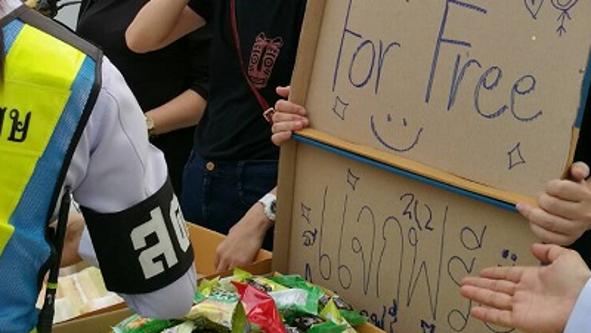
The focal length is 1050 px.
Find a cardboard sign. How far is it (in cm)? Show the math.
Pixel: (452, 58)
Edges: (302, 43), (588, 76)
Apparent span = sqrt((588 - 302)^2 + (76 - 43)^2) = 288 px
Actual span: about 40.9 cm
Distance from the camera = focal length * actual span / apparent span = 1050 * 40.9 / 288 = 149.1 cm
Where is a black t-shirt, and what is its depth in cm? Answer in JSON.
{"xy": [154, 64], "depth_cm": 238.9}
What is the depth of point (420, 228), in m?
1.519
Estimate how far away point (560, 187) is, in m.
1.313
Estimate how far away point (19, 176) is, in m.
1.179
